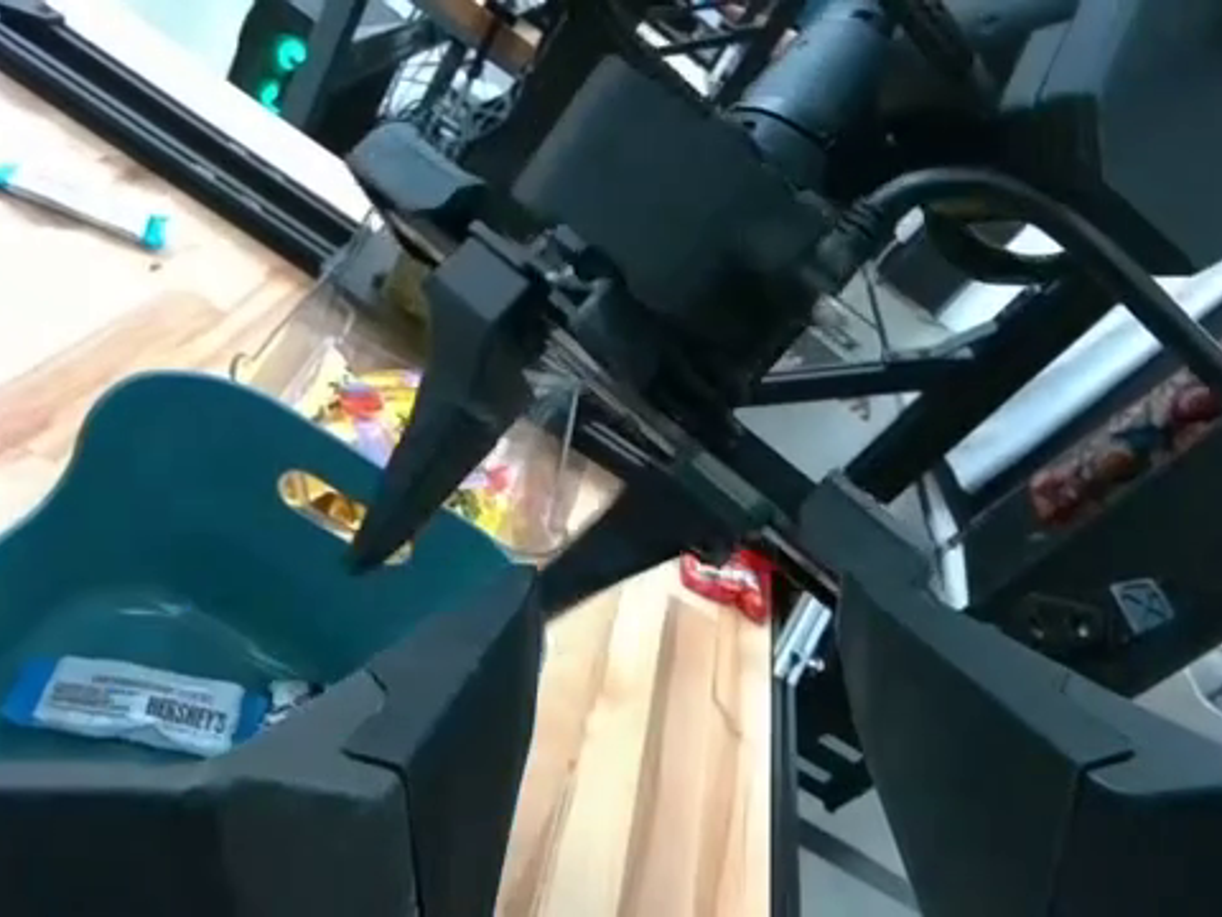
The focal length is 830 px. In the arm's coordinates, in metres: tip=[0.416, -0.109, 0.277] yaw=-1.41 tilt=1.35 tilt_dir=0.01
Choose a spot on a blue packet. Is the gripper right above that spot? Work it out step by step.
Blue packet: pixel (100, 699)
Spot straight below the gripper: below the picture
Gap right in the picture: about -0.077 m
Gap up in the picture: about 0.129 m
Picture right, in the arm's axes = (cos(yaw), sin(yaw)) = (cos(-1.41), sin(-1.41)) = (0.160, -0.987)
Picture up, in the arm's axes = (-sin(yaw), cos(yaw)) = (0.987, 0.160)
Move = gap right * picture right + gap up * picture up = -0.077 * (0.160, -0.987) + 0.129 * (0.987, 0.160) = (0.115, 0.097) m
New position = tip + move = (0.416, -0.109) + (0.115, 0.097) = (0.531, -0.012) m
Length of the move = sqrt(0.115^2 + 0.097^2) = 0.150 m
Lined up (within 0.02 m)? 0.150 >= 0.02, so no
